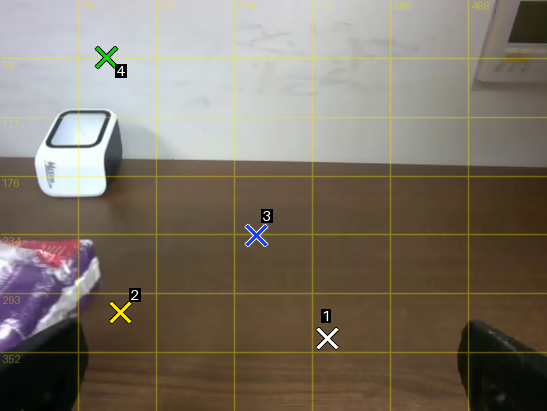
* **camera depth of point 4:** 54.6 cm.
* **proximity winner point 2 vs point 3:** Point 2.
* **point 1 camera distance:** 31.1 cm.
